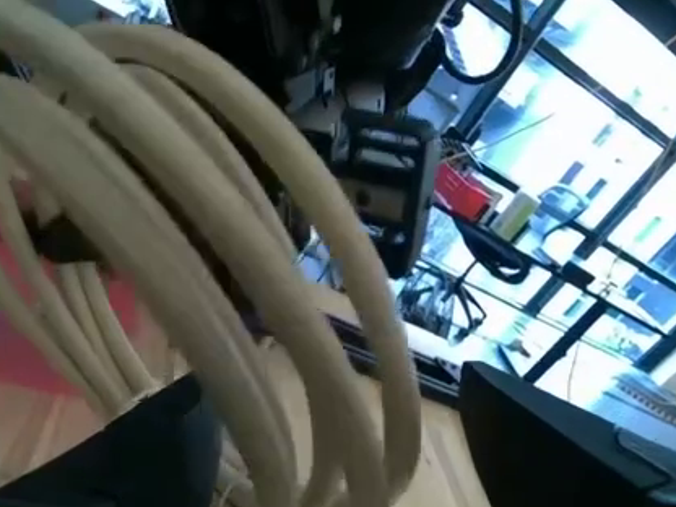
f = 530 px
Aiming the tool tip at the white coil at pixel (33, 135) without moving forward requires 4.7 cm to the left and 5.0 cm up.
